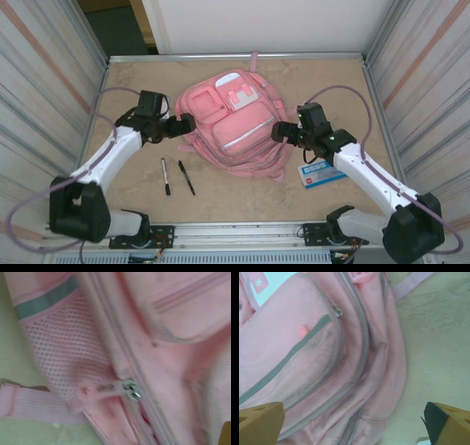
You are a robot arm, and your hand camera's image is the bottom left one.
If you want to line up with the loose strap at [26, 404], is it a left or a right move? Left, no doubt.
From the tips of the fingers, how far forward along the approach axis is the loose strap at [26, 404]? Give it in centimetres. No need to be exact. Something like 9 cm.
